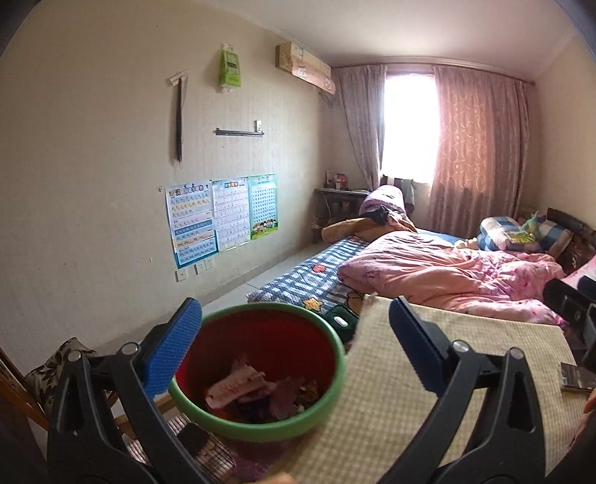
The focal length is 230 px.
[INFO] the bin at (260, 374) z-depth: 0.32 m
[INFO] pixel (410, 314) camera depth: 0.09 m
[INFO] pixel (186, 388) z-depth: 0.27 m
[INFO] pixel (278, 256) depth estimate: 2.52 m
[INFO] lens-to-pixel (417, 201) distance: 2.60 m
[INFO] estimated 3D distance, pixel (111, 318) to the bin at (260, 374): 1.42 m
